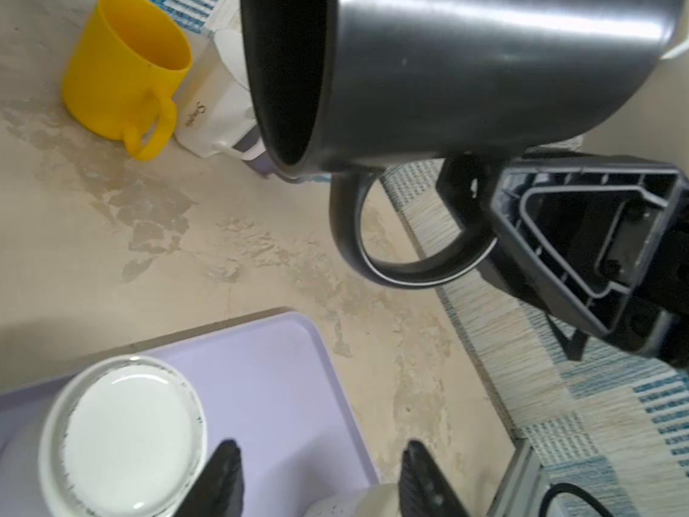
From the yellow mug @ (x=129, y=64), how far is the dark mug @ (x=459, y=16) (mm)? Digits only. 308
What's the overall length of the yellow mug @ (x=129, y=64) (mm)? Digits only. 119
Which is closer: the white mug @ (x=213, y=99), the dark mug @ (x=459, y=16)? dark mug
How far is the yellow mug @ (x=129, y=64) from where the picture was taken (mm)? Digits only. 317
